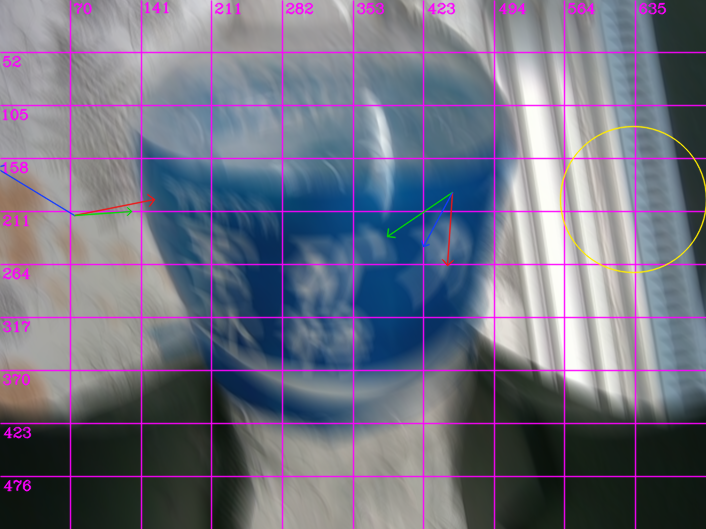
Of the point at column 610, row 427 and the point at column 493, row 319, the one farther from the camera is the point at column 493, row 319.
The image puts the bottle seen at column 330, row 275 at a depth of 58mm.
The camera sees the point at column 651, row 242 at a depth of 340mm.
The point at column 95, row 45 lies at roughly 349mm from the camera.
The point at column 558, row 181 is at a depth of 344mm.
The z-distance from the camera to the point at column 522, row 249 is 339mm.
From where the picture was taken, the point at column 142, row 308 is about 334mm away.
